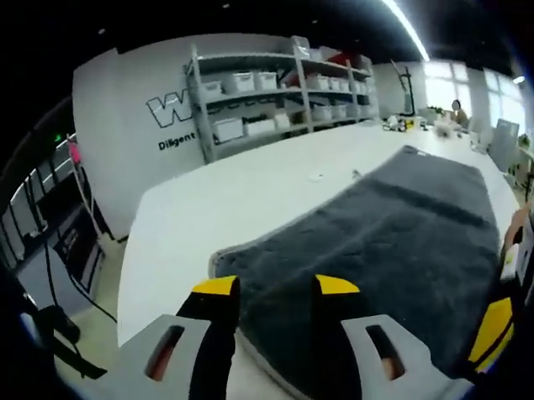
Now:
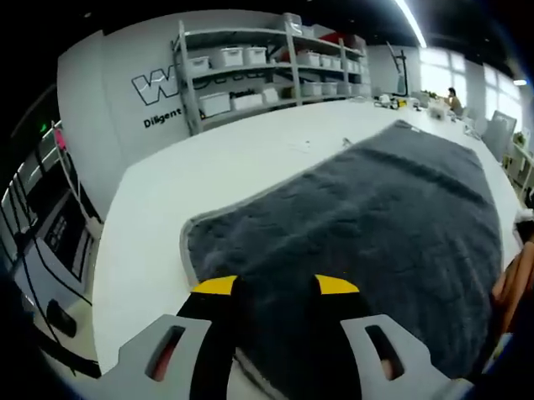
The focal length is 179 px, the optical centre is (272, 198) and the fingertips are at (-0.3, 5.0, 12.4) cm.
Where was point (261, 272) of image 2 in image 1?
[277, 297]
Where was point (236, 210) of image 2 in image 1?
[257, 245]
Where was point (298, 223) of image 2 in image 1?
[311, 256]
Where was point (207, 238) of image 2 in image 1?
[232, 268]
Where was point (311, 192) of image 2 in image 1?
[324, 227]
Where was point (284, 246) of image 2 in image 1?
[298, 276]
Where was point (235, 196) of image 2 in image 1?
[255, 230]
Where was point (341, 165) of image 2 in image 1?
[351, 200]
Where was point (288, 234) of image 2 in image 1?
[302, 266]
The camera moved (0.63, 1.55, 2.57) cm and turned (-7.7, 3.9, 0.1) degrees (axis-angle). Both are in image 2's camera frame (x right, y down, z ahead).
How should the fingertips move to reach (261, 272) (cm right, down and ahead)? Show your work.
In image 1: (277, 297)
Lens distortion: too large to triangulate
Depth by eye ~ 13.5 cm
Right of the camera ~ -0.8 cm
Down from the camera ~ 6.0 cm
Offset = (right, down, depth) - fingertips = (-0.8, 6.0, 13.5) - (-0.3, 5.0, 12.4) = (-0.5, 1.0, 1.1) cm
Would the fingertips close on that exact spot? maybe
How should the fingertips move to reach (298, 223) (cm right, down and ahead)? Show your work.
In image 1: (311, 256)
Lens distortion: small
Corrected for the turn = (311, 256) rotated by (7.7, -3.9, -0.1) degrees = (297, 230)
Parallax in y = 230 - 223 = 7 px, too small to triangulate
Depth by eye ~ 17.3 cm
Right of the camera = (x - centre x) * depth / focal length = (298 - 272) * 17.3 / 179 = 2.5 cm
Down from the camera = (y - centre y) * depth / focal length = (223 - 198) * 17.3 / 179 = 2.4 cm
Offset = (right, down, depth) - fingertips = (2.5, 2.4, 17.3) - (-0.3, 5.0, 12.4) = (2.8, -2.6, 4.9) cm
Would the fingertips close on that exact spot? no
